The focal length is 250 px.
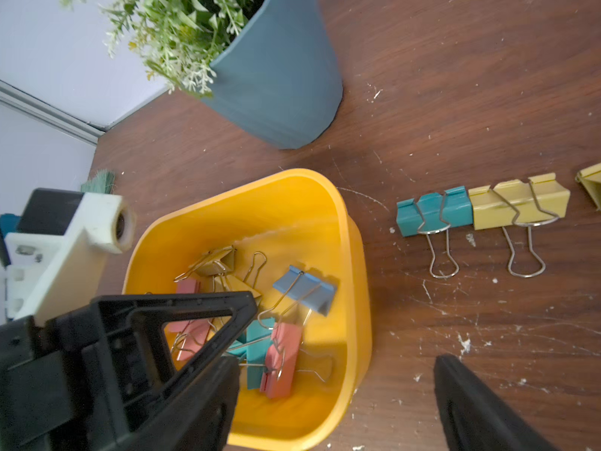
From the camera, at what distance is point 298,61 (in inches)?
7.79

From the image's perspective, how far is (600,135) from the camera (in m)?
0.147

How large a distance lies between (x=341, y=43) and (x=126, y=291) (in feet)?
1.149

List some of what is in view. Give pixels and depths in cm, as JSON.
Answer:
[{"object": "teal clip", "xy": [434, 211], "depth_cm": 17.6}]

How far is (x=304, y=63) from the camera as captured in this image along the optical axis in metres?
0.203

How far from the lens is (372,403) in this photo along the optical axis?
17.9cm

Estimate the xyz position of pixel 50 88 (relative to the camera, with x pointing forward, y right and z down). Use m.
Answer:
(0.567, -0.499, -0.256)

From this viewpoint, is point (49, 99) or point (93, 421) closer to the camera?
point (93, 421)

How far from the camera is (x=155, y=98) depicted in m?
0.561

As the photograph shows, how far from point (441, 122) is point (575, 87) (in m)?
0.088

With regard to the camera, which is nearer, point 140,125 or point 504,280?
point 504,280

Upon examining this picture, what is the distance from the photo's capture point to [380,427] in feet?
0.564

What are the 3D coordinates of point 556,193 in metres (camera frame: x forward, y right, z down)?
(0.137, 0.155, -0.018)

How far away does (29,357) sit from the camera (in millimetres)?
113

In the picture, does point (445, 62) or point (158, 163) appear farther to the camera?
point (158, 163)

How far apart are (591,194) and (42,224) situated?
329 millimetres

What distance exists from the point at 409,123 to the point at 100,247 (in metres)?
0.254

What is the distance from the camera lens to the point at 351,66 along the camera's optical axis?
0.930ft
